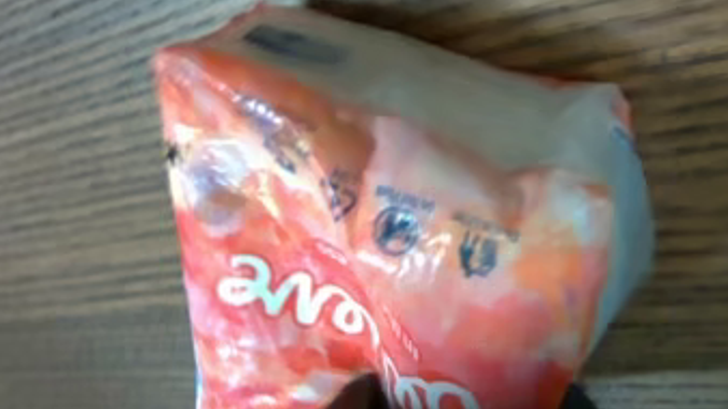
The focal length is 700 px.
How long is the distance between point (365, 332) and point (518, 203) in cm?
2.9

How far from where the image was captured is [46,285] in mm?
161

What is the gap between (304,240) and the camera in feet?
0.285

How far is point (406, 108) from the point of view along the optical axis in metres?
0.079

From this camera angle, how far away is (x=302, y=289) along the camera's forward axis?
3.58 inches

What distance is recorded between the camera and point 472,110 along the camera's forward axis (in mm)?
79

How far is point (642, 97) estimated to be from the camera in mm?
80

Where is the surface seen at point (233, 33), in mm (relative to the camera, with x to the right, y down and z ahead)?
(-16, -22, 90)

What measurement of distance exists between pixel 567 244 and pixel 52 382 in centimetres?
14.8

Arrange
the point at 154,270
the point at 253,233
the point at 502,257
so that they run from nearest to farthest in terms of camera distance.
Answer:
the point at 502,257, the point at 253,233, the point at 154,270

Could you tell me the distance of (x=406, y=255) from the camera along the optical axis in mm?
74

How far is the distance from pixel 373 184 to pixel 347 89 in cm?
1.3

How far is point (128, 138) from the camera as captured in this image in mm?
128

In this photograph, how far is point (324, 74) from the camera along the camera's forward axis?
0.274 feet

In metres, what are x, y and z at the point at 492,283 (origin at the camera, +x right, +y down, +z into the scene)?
(0.013, 0.008, 0.071)

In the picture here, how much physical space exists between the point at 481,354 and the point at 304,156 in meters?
0.029

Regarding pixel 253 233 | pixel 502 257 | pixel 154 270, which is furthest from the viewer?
pixel 154 270

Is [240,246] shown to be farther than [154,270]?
No

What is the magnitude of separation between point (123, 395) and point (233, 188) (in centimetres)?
9.5

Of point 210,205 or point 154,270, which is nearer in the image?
point 210,205

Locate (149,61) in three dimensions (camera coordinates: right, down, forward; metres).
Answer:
(-0.034, -0.023, 0.117)

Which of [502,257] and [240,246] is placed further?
[240,246]

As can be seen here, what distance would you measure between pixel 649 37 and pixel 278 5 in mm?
49
